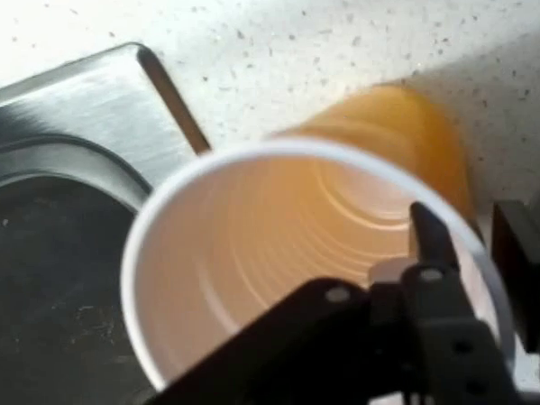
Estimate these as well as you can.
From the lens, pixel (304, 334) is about 10.9 cm away.
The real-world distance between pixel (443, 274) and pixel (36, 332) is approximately 45.0 cm.
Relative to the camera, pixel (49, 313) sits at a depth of 50.6 cm.
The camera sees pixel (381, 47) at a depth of 23.6 cm.
